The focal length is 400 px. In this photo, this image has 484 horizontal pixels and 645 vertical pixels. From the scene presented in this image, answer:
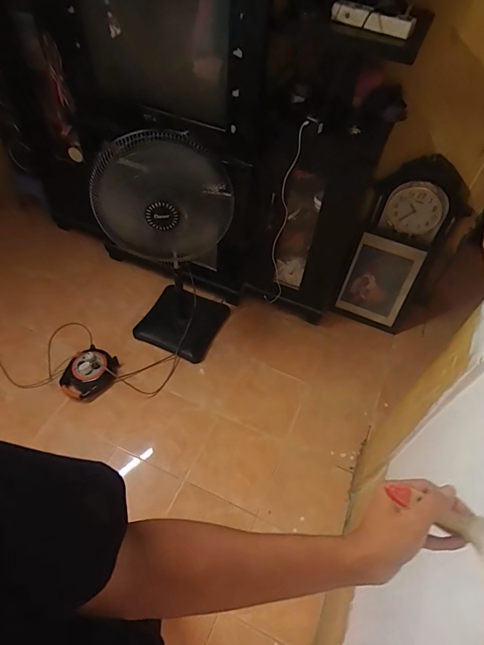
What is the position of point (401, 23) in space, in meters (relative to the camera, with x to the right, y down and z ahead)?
(0.426, -0.798, 1.077)

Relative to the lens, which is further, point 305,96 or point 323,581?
point 305,96

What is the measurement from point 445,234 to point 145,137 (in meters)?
1.315

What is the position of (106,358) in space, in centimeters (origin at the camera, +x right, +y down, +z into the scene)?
(-57.0, 15.1, 169.4)

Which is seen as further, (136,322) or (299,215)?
(136,322)

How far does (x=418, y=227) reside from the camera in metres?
1.767

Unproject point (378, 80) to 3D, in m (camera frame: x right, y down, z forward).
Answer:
(0.486, -0.864, 1.439)

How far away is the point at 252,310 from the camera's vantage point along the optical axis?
6.447 ft

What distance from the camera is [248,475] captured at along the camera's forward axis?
1521mm

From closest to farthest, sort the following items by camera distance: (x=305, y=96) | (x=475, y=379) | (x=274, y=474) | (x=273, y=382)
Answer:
(x=475, y=379)
(x=305, y=96)
(x=274, y=474)
(x=273, y=382)

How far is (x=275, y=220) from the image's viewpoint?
1.595 metres

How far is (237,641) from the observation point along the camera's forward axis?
1226 mm

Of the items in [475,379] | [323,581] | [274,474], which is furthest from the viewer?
[274,474]

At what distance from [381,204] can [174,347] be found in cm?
110.8

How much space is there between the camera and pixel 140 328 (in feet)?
6.166

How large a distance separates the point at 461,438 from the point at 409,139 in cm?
130.8

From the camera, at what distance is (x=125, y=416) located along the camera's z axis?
1.618 meters

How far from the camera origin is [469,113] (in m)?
1.475

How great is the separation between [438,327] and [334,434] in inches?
30.01

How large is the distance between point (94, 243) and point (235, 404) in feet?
3.781

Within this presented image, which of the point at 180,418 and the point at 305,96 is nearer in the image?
the point at 305,96

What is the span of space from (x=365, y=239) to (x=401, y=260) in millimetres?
188

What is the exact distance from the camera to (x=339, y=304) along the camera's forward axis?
1969mm
